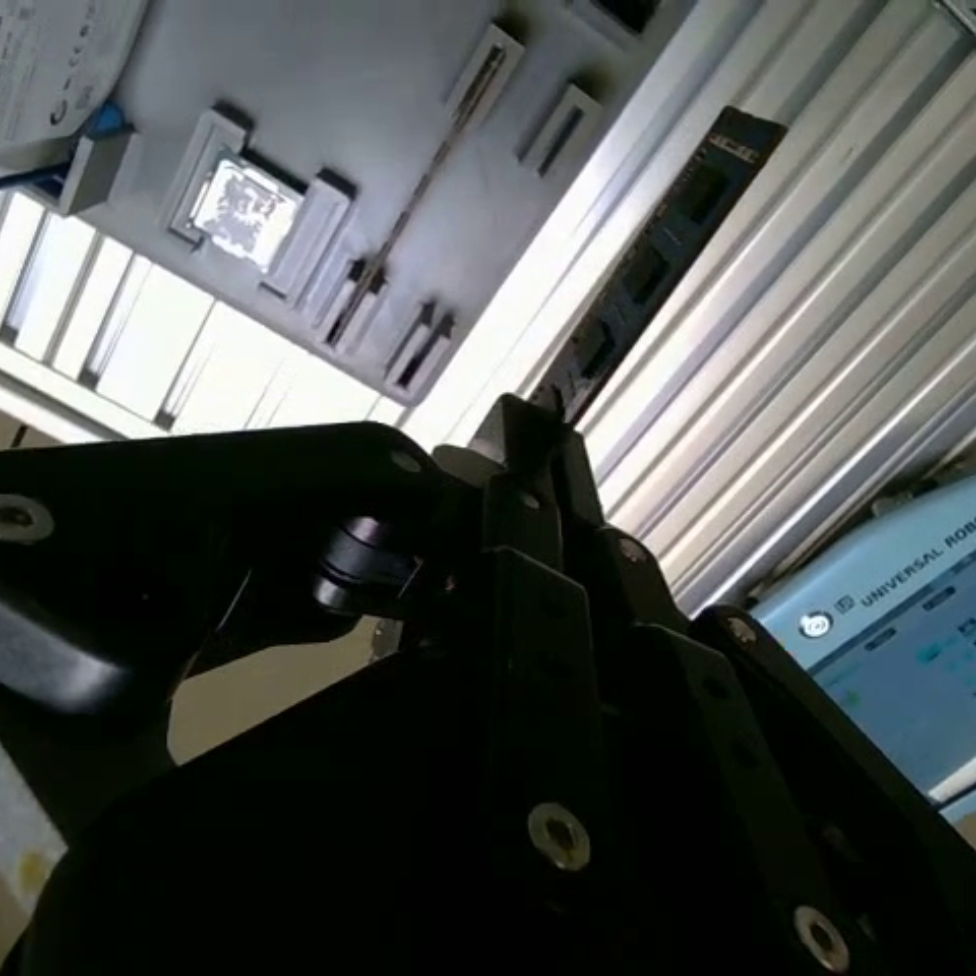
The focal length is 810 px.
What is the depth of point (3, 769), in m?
0.065
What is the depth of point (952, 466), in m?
0.406
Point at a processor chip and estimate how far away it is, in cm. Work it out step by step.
Pixel: (245, 208)
Edges: (202, 191), (286, 233)
Span in the image = √((286 - 202)² + (233 - 191)²) = 94 px
True span ≈ 3.7 cm
Distance = focal length · true span / span in the image = 810 · 3.7 / 94 = 31.9 cm
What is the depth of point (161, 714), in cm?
7.4
